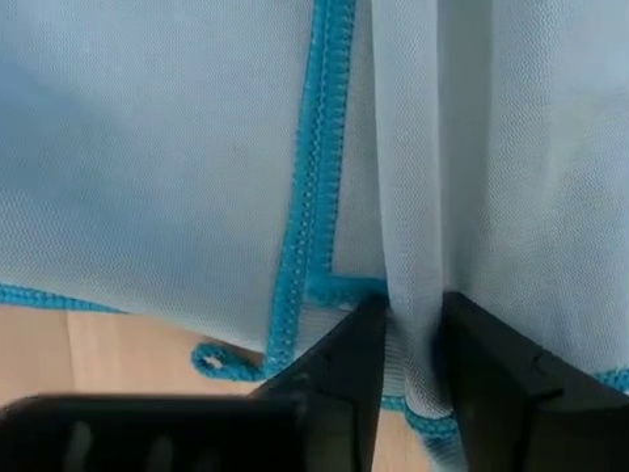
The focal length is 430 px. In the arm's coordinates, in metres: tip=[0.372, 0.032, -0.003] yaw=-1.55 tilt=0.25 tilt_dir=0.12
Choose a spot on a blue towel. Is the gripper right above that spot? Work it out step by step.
Blue towel: at (409, 268)
Going straight down, the gripper lands at: (416, 315)
Gap right in the image ≈ -0.002 m
Gap up in the image ≈ 0.014 m
Image right, in the arm's axes = (cos(yaw), sin(yaw)) = (cos(-1.55), sin(-1.55)) = (0.021, -1.000)
Image up, in the arm's axes = (-sin(yaw), cos(yaw)) = (1.000, 0.021)
Move = gap right * image right + gap up * image up = -0.002 * (0.021, -1.000) + 0.014 * (1.000, 0.021) = (0.014, 0.002) m
New position = tip + move = (0.372, 0.032) + (0.014, 0.002) = (0.386, 0.034) m
Distance to move = sqrt(0.014^2 + 0.002^2) = 0.014 m
Lined up (within 0.02 m)? 0.014 < 0.02, so yes
